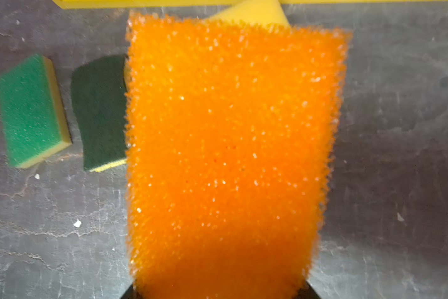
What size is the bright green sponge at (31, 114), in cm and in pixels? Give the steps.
Real span ≈ 11.5 cm
Edge pixels: (19, 64), (42, 160)
Span in pixels = √((42 - 19)² + (160 - 64)²) = 99 px
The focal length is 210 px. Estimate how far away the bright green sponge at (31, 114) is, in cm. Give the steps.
Distance from the camera = focal length × real span / span in pixels = 210 × 11.5 / 99 = 24.4 cm
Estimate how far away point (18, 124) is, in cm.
24.8
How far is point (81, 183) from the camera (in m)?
0.25
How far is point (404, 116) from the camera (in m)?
0.20
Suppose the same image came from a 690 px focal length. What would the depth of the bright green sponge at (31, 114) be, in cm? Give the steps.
Distance from the camera = focal length × real span / span in pixels = 690 × 11.5 / 99 = 80.2 cm
